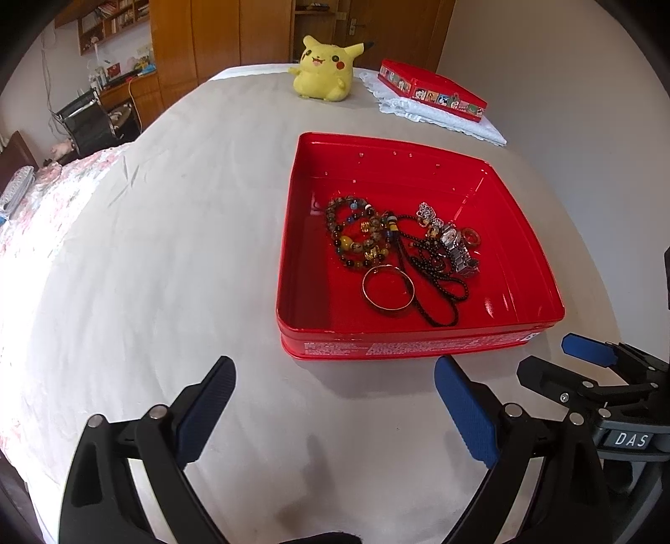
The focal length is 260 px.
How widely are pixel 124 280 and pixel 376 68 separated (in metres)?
2.68

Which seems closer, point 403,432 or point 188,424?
point 188,424

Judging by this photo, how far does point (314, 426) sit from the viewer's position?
17.1 cm

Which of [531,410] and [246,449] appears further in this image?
[531,410]

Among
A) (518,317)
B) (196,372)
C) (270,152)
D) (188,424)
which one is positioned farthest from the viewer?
(270,152)

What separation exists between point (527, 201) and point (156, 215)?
1.986ft

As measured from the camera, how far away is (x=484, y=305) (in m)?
0.24

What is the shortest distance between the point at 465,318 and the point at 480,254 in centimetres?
9.6

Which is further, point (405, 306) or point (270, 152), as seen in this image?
point (270, 152)

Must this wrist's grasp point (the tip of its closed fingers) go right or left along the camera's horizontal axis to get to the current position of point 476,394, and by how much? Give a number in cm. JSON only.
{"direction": "right", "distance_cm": 5.2}

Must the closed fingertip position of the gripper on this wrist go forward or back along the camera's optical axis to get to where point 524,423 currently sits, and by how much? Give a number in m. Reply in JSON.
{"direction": "back", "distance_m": 0.075}

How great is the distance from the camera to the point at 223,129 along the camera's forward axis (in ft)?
1.21

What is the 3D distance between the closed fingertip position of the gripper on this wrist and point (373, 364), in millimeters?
82

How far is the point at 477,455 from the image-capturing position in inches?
2.47

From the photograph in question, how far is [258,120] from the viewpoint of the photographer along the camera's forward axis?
0.39 m

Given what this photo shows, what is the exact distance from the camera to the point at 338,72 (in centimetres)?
39.2

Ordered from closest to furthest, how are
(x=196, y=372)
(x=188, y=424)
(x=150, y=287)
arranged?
(x=188, y=424), (x=196, y=372), (x=150, y=287)

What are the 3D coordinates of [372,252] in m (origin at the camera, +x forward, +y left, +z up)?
(0.247, -0.036, 0.032)

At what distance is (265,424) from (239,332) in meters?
0.08

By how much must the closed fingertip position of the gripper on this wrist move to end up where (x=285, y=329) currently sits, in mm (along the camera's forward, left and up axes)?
(12, 28, 9)

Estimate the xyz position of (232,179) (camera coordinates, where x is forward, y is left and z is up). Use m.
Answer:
(0.295, 0.133, 0.136)

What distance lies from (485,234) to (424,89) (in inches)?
16.39

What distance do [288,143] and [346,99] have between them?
0.27 m

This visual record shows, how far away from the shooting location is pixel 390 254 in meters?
0.26

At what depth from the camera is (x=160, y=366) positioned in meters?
0.17

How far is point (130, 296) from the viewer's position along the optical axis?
20.2 centimetres

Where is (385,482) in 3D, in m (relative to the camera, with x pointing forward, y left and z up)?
(0.151, -0.039, -0.152)
